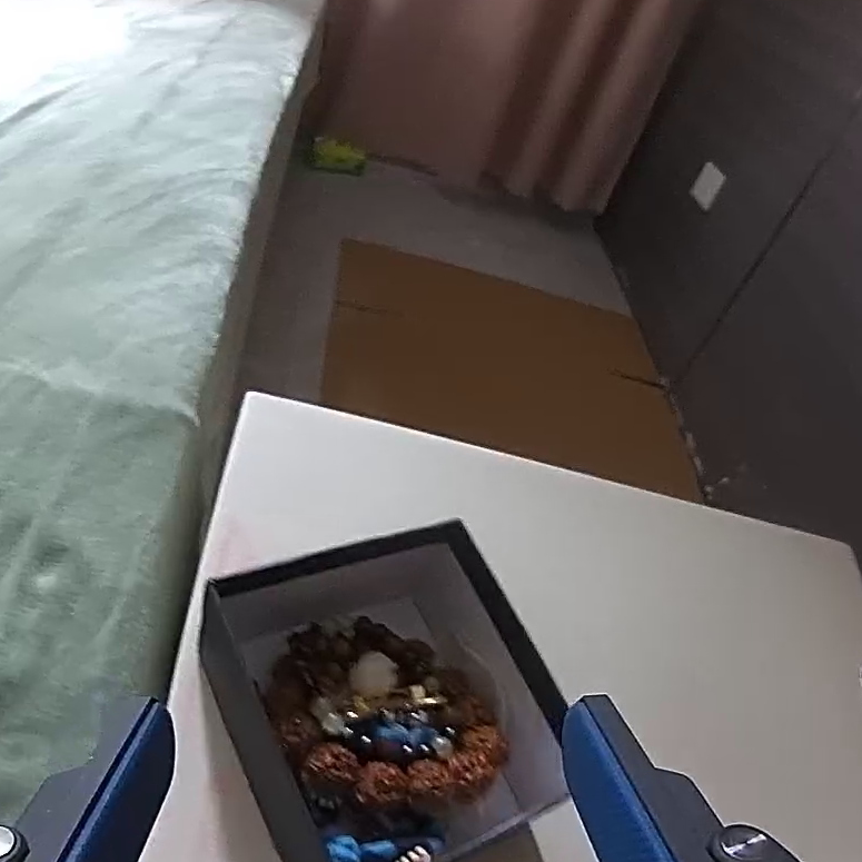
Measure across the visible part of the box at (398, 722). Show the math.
Real size ≈ 11.9 cm
Edge pixels: (328, 551), (455, 860)
Size in the image = √((455 - 328)² + (860 - 551)²) = 334 px
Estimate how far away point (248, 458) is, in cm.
33.0
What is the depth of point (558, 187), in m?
1.500
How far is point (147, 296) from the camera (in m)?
0.392
